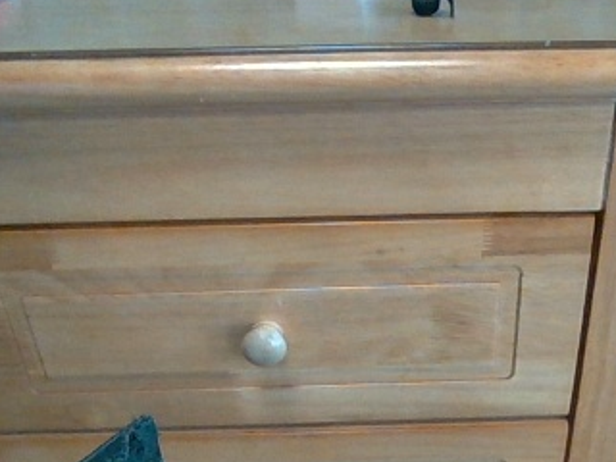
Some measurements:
[request] Which way, and how far, should the hand shift sideways to be centered on the drawer @ [87, 328] in centimeters? Format: JSON Positive means right.
[reply] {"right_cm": -19.0}
[request] Looking down the gripper's axis, how far ahead of the tips is the drawer @ [87, 328] in centimeters? Format: JSON
[reply] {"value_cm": 28.9}
